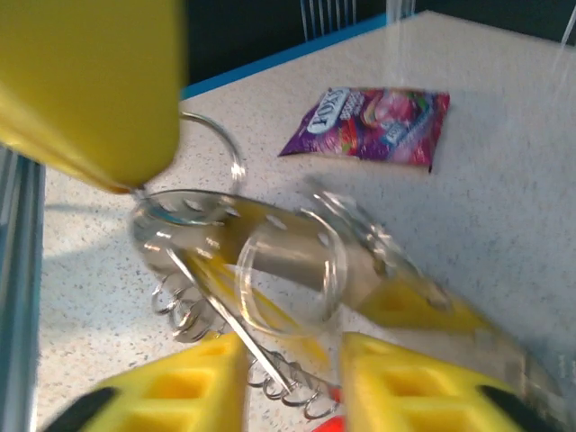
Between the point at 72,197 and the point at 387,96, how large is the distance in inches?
15.17

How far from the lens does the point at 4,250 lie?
36.6cm

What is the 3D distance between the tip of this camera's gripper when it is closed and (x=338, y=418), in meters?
0.142

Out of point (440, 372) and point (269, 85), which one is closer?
point (440, 372)

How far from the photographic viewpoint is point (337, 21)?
2.238ft

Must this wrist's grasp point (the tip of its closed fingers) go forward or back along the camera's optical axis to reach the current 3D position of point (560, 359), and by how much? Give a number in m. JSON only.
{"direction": "forward", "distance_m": 0.118}

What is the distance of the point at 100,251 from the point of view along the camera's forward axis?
34.2 centimetres

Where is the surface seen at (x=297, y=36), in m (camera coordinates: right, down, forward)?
(0.015, -0.346, 0.662)

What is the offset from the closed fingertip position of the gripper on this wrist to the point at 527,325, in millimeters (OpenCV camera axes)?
(155, 35, 135)

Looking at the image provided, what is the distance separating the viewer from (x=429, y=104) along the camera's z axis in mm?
383

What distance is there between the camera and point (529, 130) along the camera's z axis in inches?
14.43

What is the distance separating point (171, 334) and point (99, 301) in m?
0.081

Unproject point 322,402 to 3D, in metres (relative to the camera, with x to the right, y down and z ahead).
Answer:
(0.020, 0.113, 0.216)

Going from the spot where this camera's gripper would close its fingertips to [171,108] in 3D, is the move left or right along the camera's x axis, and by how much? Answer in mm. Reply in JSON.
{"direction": "left", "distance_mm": 22}

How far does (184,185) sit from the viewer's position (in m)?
0.396

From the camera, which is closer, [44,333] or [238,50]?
[44,333]

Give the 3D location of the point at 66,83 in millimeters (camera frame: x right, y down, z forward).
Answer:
(-30, -18, 47)

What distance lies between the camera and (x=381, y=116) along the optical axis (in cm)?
37.5

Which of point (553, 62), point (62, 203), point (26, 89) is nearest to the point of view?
point (26, 89)

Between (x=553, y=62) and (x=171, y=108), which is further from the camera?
(x=553, y=62)

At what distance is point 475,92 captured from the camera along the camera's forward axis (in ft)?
1.434

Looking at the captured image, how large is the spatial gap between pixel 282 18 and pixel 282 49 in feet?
0.175

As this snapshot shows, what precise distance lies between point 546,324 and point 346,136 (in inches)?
9.35

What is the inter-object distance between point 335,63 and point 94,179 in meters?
0.568

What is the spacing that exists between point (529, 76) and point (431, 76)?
11.8 cm

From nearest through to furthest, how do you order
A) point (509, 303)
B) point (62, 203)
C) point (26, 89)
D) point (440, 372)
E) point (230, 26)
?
point (26, 89), point (440, 372), point (509, 303), point (62, 203), point (230, 26)

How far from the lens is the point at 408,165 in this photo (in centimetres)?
35.9
